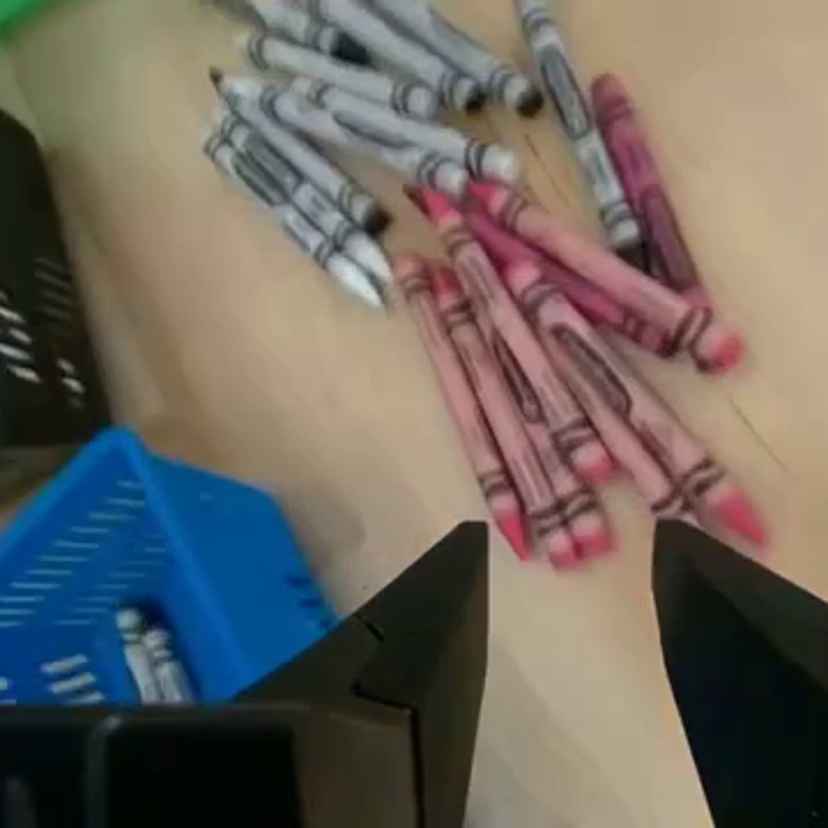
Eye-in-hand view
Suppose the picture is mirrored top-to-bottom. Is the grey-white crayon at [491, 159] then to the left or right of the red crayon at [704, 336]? left
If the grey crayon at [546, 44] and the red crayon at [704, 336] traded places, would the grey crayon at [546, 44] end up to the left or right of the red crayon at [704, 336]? right
